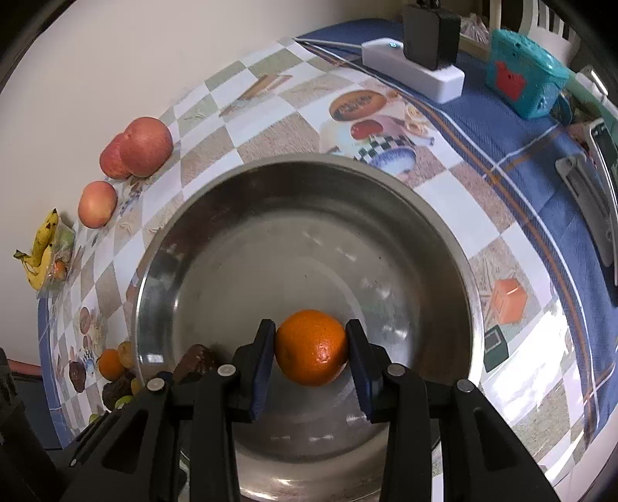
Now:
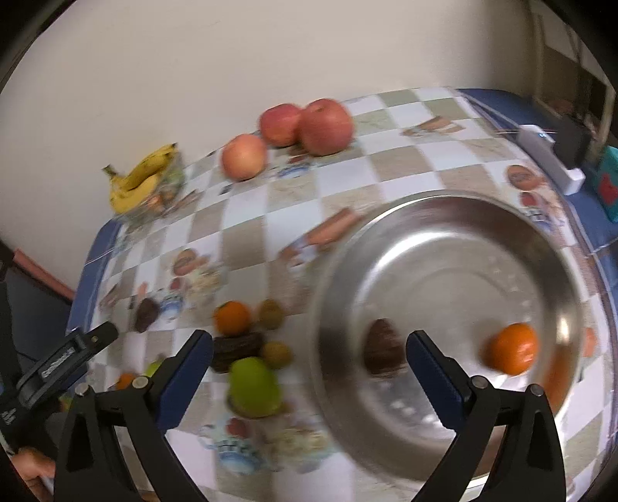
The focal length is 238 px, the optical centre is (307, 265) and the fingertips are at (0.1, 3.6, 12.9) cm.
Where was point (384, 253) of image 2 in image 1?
[184, 271]
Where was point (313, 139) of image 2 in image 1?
[134, 166]
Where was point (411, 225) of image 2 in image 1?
[207, 228]
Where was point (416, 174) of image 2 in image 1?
[215, 161]
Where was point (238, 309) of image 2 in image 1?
[110, 357]
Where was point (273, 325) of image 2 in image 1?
[132, 364]
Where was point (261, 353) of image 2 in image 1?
[131, 391]
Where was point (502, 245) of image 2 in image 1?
[318, 209]
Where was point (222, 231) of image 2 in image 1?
[95, 284]
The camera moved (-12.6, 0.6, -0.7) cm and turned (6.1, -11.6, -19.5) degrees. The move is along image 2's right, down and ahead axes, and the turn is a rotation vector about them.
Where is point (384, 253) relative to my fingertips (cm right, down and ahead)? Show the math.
In image 1: (184, 271)
Lens distortion: too large to triangulate
Depth ≈ 19.6 cm
Right of the camera ≈ 6.5 cm
Down from the camera ≈ -1.1 cm
Offset = (right, down, depth) − fingertips = (6.5, -1.1, 19.6) − (0.1, 3.6, 12.9) = (6.4, -4.7, 6.7) cm
Would closing now pinch that exact spot? no
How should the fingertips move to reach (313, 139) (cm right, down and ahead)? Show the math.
In image 1: (134, 166)
Lens distortion: too large to triangulate
Depth ≈ 27.0 cm
Right of the camera ≈ 0.7 cm
Down from the camera ≈ -15.8 cm
Offset = (right, down, depth) − fingertips = (0.7, -15.8, 27.0) − (0.1, 3.6, 12.9) = (0.6, -19.4, 14.1) cm
Would closing now pinch that exact spot? no
